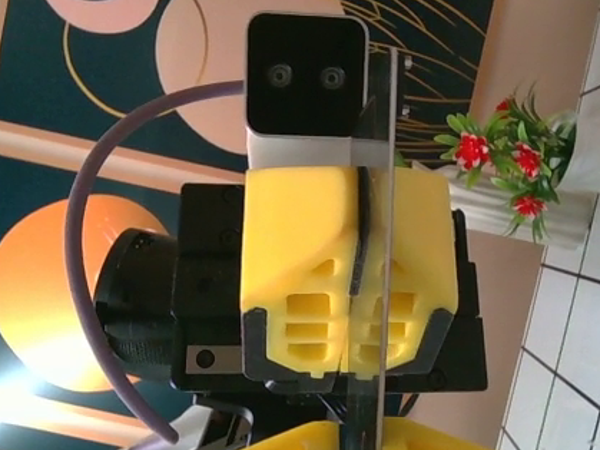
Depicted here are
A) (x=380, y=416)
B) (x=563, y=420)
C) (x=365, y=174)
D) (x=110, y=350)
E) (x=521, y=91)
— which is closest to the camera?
(x=380, y=416)

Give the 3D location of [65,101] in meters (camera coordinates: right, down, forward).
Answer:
(-0.300, -0.159, 0.753)

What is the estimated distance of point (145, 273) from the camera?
264 mm

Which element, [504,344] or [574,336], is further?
[504,344]

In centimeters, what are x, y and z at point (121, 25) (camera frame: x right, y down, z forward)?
(-22.6, -25.4, 74.3)

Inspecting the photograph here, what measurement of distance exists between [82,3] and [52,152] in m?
0.193

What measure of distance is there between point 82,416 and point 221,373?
680 mm

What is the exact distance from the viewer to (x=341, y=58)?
19.9 centimetres

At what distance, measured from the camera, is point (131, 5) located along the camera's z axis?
741mm

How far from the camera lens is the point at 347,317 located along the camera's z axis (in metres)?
0.129

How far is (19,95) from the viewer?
2.483 feet

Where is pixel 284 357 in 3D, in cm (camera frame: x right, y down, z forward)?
(-0.4, 3.4, 14.6)

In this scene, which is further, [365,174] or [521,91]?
[521,91]

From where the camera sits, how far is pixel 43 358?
0.774 metres

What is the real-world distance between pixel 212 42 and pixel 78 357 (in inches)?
17.71

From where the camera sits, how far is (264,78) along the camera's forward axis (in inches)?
7.88

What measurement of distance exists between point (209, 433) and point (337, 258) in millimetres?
240

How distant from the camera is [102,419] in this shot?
773mm

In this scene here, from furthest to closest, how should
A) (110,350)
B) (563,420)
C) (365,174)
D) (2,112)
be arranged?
(2,112), (563,420), (110,350), (365,174)

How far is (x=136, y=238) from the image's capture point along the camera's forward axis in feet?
0.909

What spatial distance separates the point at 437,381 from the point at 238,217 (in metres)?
0.085

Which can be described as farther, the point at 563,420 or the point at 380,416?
the point at 563,420
